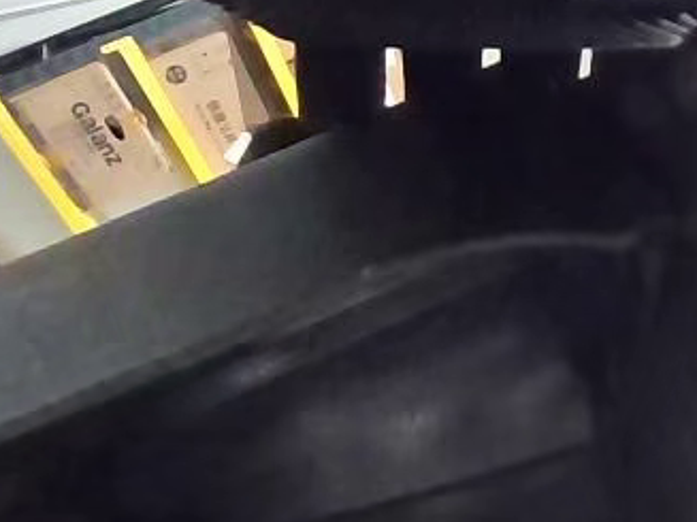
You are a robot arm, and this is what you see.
Of the spot at (651, 137) and the spot at (282, 463), the one nearer the lens is the spot at (651, 137).
A string stretched from the spot at (276, 7) to the spot at (403, 190) would measure 0.023 metres.
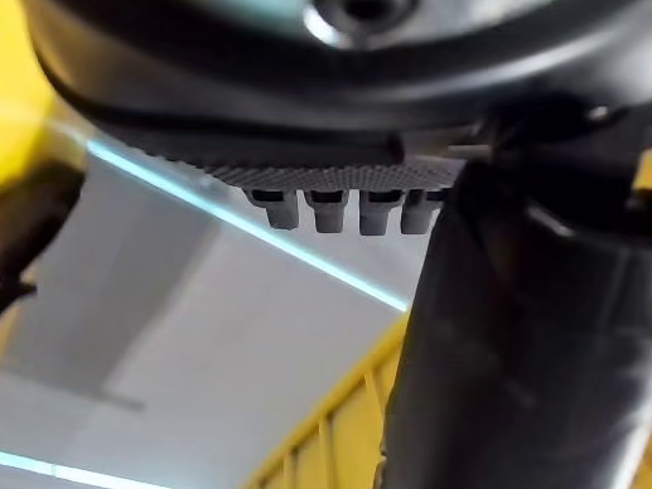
Of the spot at (343, 145) and the spot at (389, 188), the one nearer the lens is the spot at (343, 145).
A string stretched from the spot at (626, 386) to the spot at (189, 150) would measure 0.070 metres.
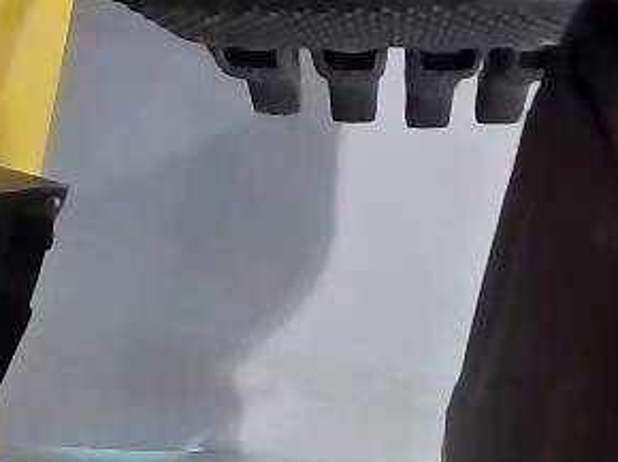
Of the spot at (303, 20) and the spot at (261, 405), the one nearer the lens is the spot at (303, 20).
A string stretched from the spot at (131, 3) to the spot at (261, 405) would measure 0.847 metres.
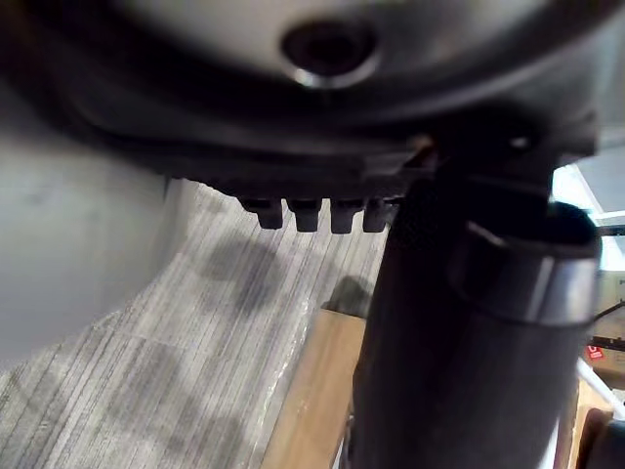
Of the spot at (99, 401) and the spot at (314, 405), the one nearer the lens is the spot at (99, 401).
A string stretched from the spot at (61, 449) to the spot at (363, 362) would measure 0.706 metres.
